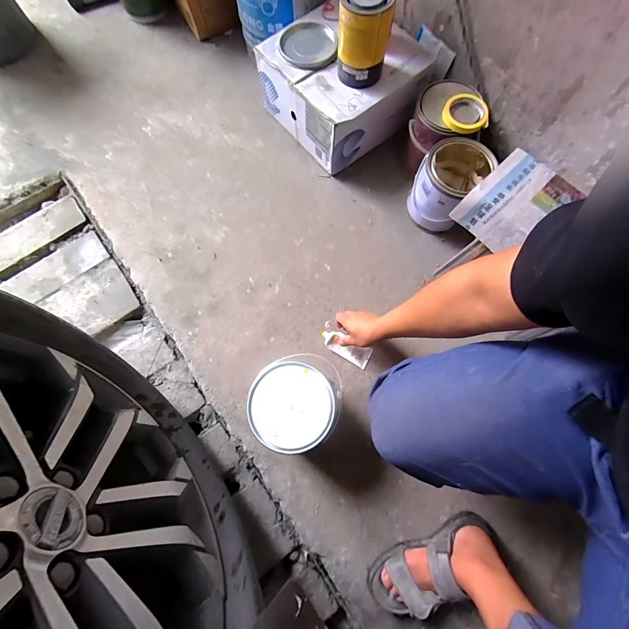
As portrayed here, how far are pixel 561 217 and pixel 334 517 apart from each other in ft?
2.114

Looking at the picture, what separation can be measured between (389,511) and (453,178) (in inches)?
32.60

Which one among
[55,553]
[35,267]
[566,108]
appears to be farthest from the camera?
[35,267]

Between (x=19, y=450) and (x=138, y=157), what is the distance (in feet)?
2.733

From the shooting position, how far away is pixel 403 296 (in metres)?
0.705

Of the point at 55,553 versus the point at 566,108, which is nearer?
the point at 55,553

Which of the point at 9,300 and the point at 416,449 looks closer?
the point at 416,449

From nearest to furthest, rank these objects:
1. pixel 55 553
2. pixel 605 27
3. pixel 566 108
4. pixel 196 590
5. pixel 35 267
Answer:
pixel 55 553 → pixel 196 590 → pixel 605 27 → pixel 566 108 → pixel 35 267

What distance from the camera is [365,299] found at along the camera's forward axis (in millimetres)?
718

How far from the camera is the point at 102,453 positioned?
1.358 ft

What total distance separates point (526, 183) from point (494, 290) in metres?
0.339

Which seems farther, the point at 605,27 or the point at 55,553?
the point at 605,27

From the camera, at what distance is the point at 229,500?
0.567 m

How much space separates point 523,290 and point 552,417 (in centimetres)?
14.5

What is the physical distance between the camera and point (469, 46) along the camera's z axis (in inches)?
26.31

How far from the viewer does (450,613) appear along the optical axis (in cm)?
56.2

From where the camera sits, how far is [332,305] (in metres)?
0.706

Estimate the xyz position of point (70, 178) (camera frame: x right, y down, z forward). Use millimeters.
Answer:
(-718, -401, 831)

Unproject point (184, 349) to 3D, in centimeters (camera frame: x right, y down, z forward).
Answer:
(-31.9, 8.6, 69.2)

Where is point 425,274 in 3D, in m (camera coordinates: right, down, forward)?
(0.287, -0.104, 0.732)

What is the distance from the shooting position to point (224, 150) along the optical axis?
850 mm

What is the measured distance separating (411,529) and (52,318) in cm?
79.3

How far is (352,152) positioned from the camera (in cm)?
79.4
